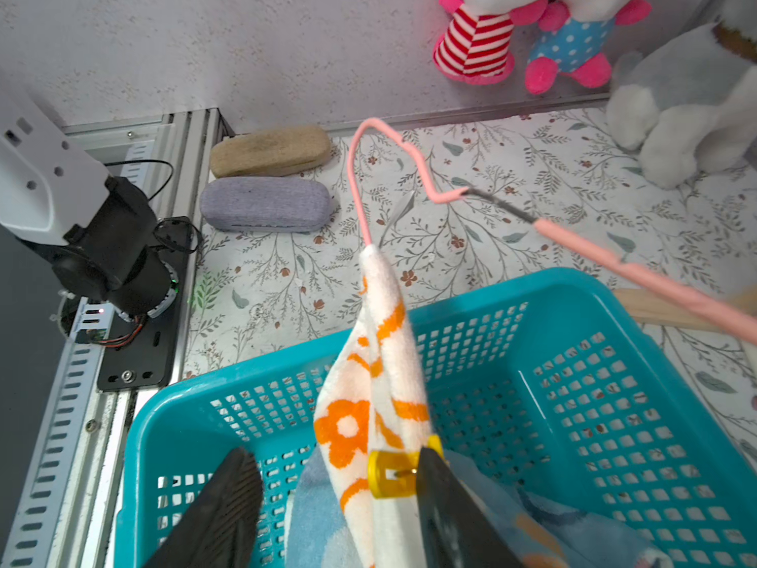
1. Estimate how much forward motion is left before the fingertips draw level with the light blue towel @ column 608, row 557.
Approximately 7 centimeters.
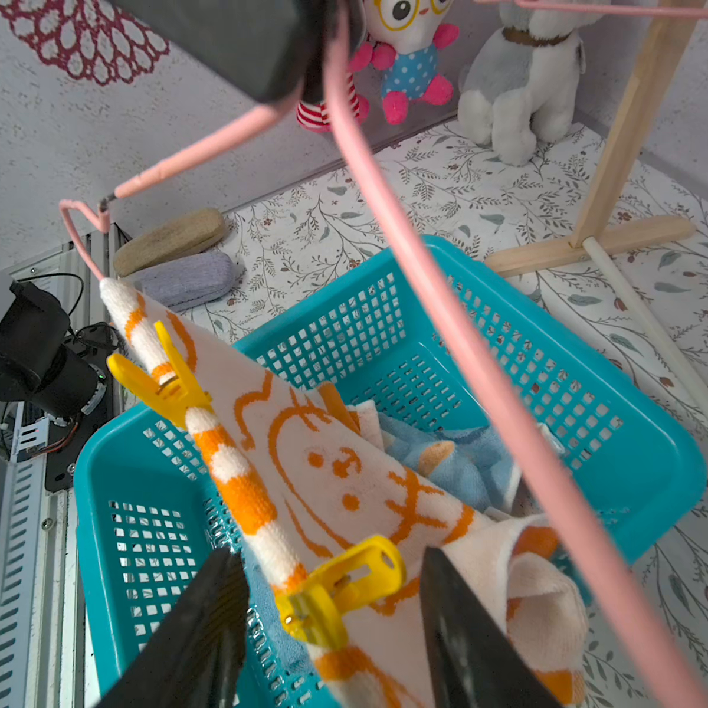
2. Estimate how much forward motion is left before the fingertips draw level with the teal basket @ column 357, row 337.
Approximately 29 centimeters.
